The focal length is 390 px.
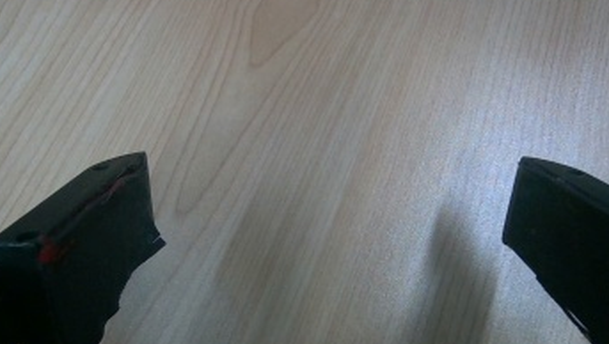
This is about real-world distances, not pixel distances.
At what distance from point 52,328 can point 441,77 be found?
0.129 m

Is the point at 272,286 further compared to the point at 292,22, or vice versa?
the point at 292,22

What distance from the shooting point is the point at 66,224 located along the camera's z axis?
0.063m

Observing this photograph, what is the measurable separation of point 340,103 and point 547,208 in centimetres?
7.2

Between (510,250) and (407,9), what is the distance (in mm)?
91

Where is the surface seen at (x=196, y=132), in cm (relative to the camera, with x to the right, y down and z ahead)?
(-3.8, -1.4, 13.5)

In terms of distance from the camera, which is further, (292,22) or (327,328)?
(292,22)

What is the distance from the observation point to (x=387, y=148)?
0.421 ft

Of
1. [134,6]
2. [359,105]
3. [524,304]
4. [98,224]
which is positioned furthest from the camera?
[134,6]

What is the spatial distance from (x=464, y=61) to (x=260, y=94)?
0.073 m

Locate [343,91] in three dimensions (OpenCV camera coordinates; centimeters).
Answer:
(1.4, -2.9, 13.5)

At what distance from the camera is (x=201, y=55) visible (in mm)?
145

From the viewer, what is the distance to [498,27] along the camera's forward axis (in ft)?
0.454

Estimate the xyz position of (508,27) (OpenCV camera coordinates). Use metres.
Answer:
(0.073, -0.052, 0.138)

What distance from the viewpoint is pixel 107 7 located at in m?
0.156

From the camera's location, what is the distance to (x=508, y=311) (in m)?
0.112

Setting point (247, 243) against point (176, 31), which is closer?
point (247, 243)

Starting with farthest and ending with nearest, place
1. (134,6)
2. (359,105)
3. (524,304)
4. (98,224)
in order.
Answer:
(134,6) > (359,105) > (524,304) > (98,224)

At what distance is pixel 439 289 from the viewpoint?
0.115 m

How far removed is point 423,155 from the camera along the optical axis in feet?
0.416

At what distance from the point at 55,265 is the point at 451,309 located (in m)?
0.100

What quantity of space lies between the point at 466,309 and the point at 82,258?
100mm

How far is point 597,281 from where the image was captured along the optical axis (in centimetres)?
7.0
